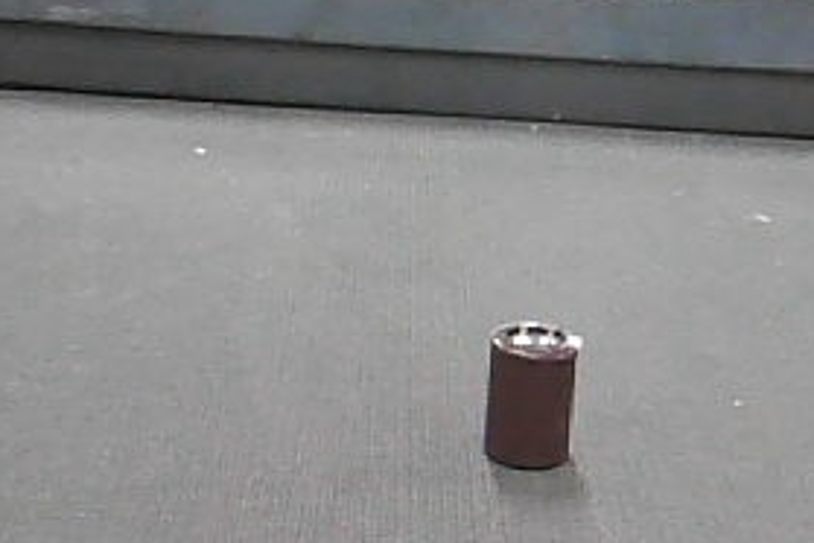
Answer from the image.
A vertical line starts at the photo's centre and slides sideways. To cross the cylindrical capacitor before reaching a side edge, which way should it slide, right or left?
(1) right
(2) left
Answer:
1
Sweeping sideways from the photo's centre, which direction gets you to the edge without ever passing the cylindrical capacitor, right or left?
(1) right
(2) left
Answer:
2
